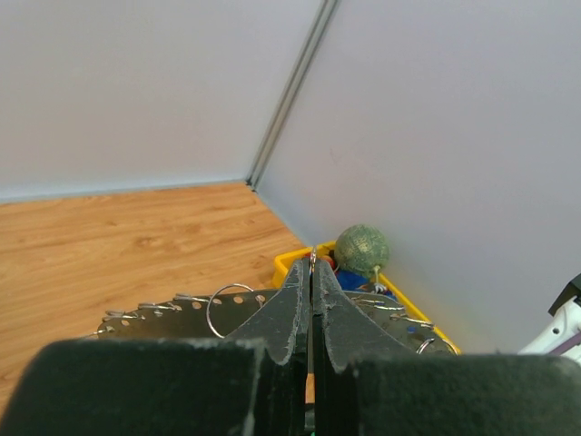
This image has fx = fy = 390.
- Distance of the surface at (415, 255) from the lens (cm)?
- 85.0cm
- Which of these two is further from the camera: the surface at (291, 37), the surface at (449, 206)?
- The surface at (291, 37)
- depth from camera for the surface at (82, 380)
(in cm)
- 3.3cm
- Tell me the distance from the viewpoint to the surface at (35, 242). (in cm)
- 66.6cm
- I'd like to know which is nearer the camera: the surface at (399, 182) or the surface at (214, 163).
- The surface at (399, 182)
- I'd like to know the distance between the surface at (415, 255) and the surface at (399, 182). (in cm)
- 16.6cm
